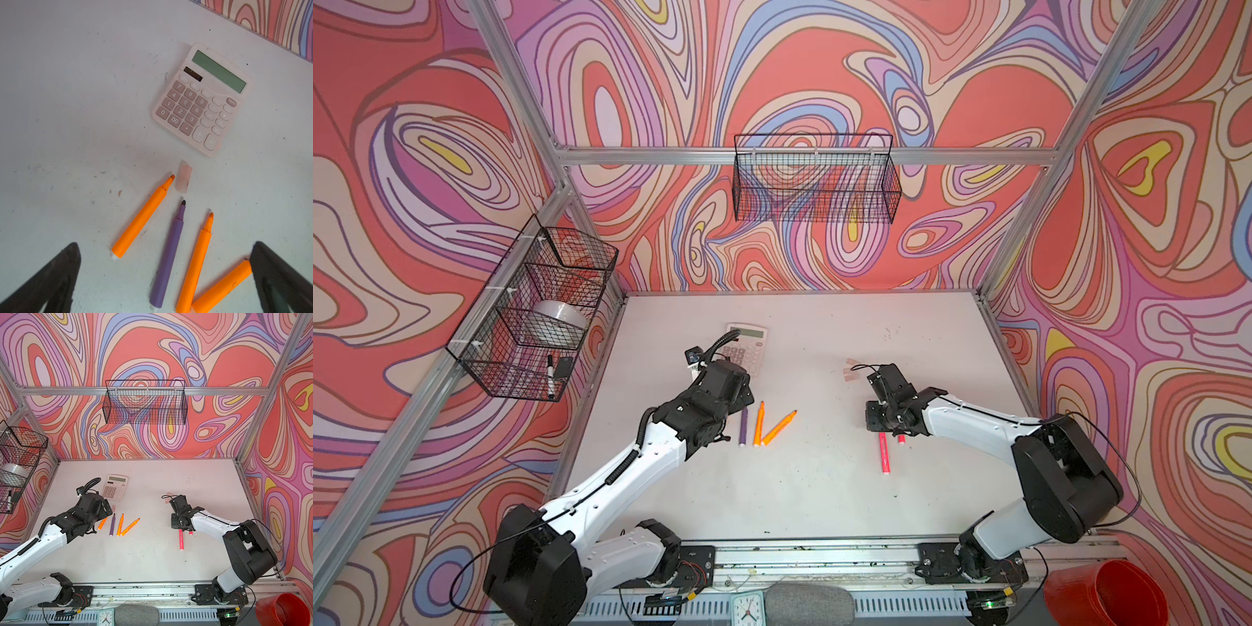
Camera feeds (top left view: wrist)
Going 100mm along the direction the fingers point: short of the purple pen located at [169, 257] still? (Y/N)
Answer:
N
